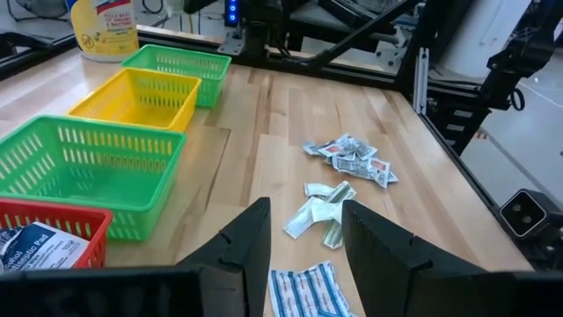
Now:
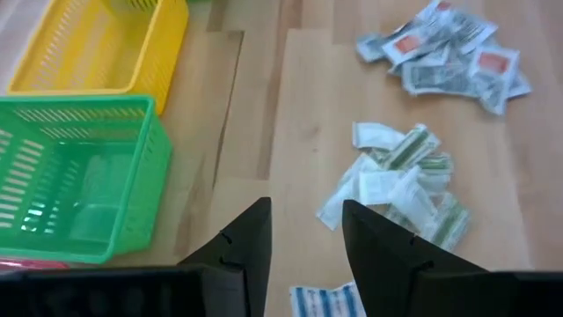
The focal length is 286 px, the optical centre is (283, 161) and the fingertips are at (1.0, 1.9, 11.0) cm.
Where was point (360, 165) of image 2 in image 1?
[311, 202]
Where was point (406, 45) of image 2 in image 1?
[333, 149]
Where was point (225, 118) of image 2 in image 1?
[216, 171]
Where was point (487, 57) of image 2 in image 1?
[375, 162]
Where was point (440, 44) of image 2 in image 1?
[350, 152]
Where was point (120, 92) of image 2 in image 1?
[162, 128]
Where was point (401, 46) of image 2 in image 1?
[330, 149]
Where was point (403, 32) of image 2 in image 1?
[330, 144]
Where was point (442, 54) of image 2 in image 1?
[352, 156]
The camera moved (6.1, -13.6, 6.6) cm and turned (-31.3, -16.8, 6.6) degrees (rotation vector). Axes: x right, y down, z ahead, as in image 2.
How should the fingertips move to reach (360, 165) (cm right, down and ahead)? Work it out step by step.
In image 1: (311, 202)
Lens distortion: small
Without the rotation = (311, 202) rotated by (31.3, 16.8, -6.6) degrees = (405, 24)
Disparity in y = 24 - 165 = -141 px
Pixels from centre = 24 - 161 = -137 px
Depth = (focal length · move down - pixels from centre · move ahead) / disparity = (286 · (-13.6) - (-137) · 6.6) / (-141) = (-3889.6 - (-904.2)) / (-141) = -2985.4 / (-141) = 21.2 cm
Right of the camera = (x - centre x) · depth / focal length = (360 - 283) · 21.2 / 286 = 5.7 cm
Down from the camera = (y - centre y) · depth / focal length = (165 - 161) · 21.2 / 286 = 0.3 cm
Offset = (right, down, depth) - fingertips = (5.7, 0.3, 21.2) - (1.0, 1.9, 11.0) = (4.7, -1.6, 10.2) cm
Between the fingers? no
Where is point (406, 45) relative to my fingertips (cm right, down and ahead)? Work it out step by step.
In image 1: (333, 149)
Lens distortion: small
Without the rotation = (333, 149) rotated by (31.3, 16.8, -6.6) degrees = (439, -59)
Disparity in y = -59 - 45 = -104 px
Pixels from centre = -59 - 161 = -220 px
Depth = (focal length · move down - pixels from centre · move ahead) / disparity = (286 · (-13.6) - (-220) · 6.6) / (-104) = (-3889.6 - (-1452)) / (-104) = -2437.6 / (-104) = 23.4 cm
Right of the camera = (x - centre x) · depth / focal length = (406 - 283) · 23.4 / 286 = 10.1 cm
Down from the camera = (y - centre y) · depth / focal length = (45 - 161) · 23.4 / 286 = -9.5 cm
Offset = (right, down, depth) - fingertips = (10.1, -9.5, 23.4) - (1.0, 1.9, 11.0) = (9.1, -11.4, 12.4) cm
Between the fingers? no
